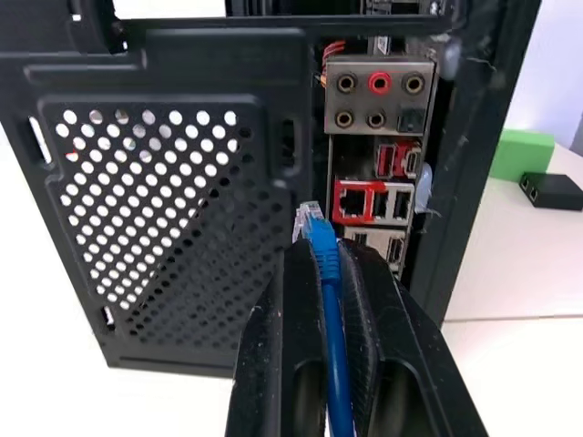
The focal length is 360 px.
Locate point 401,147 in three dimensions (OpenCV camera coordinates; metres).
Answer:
(0.043, -0.026, 0.136)

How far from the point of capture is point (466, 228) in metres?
0.148

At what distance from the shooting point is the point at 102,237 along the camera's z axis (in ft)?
0.550

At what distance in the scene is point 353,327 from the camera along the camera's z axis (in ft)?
0.225

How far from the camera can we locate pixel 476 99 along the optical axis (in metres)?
0.124

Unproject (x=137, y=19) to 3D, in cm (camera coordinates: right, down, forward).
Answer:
(-4.8, -6.4, 11.5)

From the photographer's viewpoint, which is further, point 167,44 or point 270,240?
point 270,240

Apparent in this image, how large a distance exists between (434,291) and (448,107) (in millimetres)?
85

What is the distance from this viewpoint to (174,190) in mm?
150

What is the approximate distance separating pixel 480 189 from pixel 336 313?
96 mm

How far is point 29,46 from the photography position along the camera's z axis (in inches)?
4.89

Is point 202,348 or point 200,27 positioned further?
point 202,348

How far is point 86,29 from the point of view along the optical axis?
0.370 ft

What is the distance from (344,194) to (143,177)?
0.273ft

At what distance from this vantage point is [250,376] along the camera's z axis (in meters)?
0.058

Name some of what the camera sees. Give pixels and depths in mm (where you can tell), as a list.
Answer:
- blue ethernet cable (324, 299)
- red-framed port (356, 199): 148 mm

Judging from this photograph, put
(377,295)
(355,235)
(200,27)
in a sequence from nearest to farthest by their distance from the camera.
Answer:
1. (377,295)
2. (200,27)
3. (355,235)

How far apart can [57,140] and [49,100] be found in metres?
0.016
